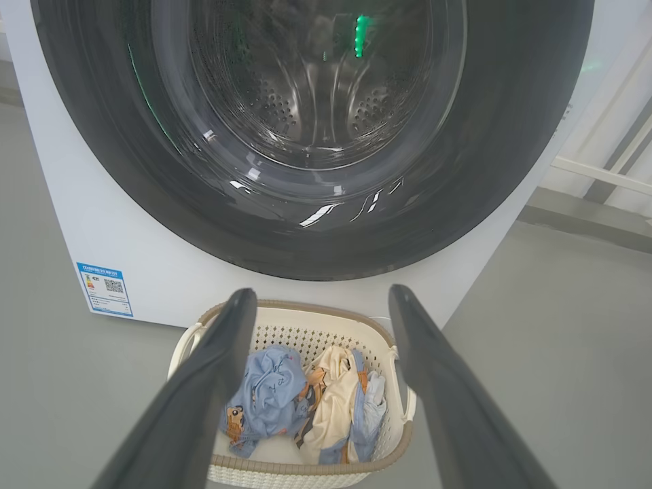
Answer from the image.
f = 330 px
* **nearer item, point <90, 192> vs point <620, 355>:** point <90, 192>
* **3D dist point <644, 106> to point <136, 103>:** 153 centimetres
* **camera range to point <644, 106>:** 108 centimetres
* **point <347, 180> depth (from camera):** 41 centimetres
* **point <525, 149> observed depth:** 31 centimetres
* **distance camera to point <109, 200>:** 41 centimetres
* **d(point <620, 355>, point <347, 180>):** 83 centimetres
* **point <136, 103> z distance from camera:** 33 centimetres
